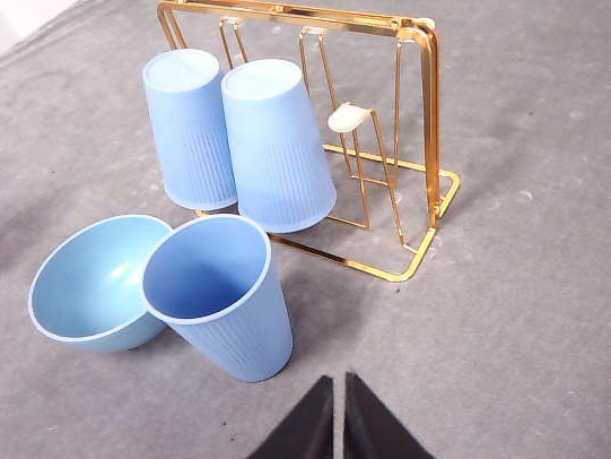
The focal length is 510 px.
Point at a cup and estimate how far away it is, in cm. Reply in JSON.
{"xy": [210, 282], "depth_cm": 36.1}
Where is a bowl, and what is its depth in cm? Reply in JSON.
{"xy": [87, 305], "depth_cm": 42.5}
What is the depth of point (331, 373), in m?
0.368
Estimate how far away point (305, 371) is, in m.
0.373
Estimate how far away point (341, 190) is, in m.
0.482
